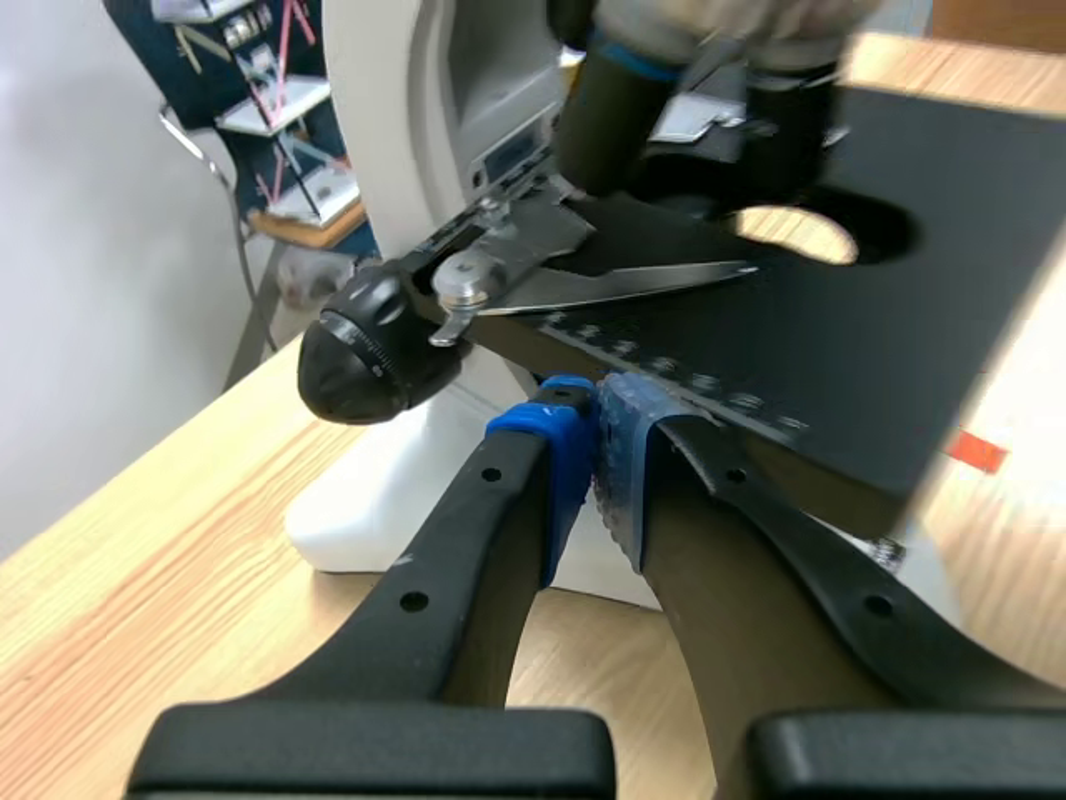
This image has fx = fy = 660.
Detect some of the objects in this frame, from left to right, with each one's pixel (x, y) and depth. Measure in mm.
white microscope: [440, 105], 183 mm
red tape piece: [986, 457], 315 mm

